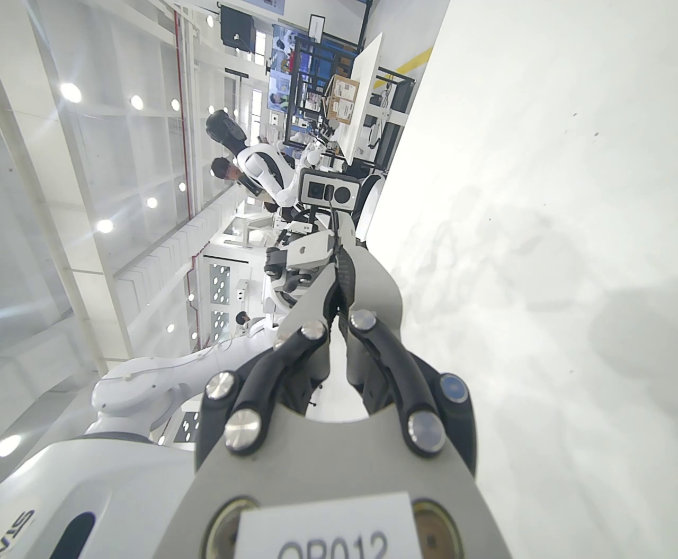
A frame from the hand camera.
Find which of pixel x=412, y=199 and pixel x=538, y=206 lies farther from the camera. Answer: pixel x=412, y=199
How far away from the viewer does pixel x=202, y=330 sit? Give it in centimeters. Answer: 553.9 cm.
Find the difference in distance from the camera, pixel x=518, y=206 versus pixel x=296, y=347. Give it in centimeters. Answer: 13.2 cm more distance.
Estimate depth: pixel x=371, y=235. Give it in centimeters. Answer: Maybe 58.5 cm.
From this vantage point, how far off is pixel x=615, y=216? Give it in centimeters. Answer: It's roughly 14.8 cm from the lens.
